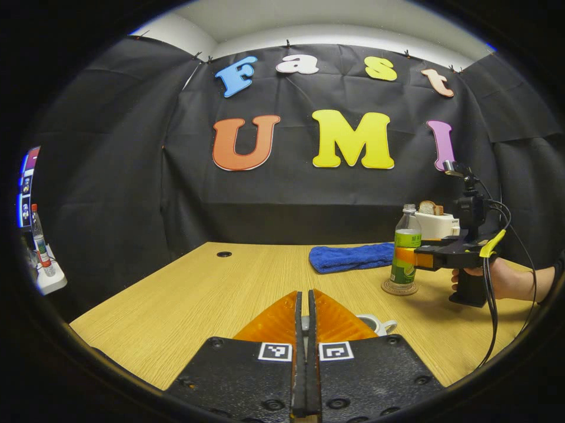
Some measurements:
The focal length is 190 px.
<question>Can you see a bottle?</question>
<answer>Yes</answer>
<question>Point to a wooden table, then give the depth in mm.</question>
<answer>(208, 294), 339 mm</answer>
<question>camera to the coaster distance pls
Answer in mm. Leave out the unit.</question>
<answer>308</answer>
<question>How far away from the viewer does the blue cloth sit, in mm? Leave out the unit.</question>
<answer>453</answer>
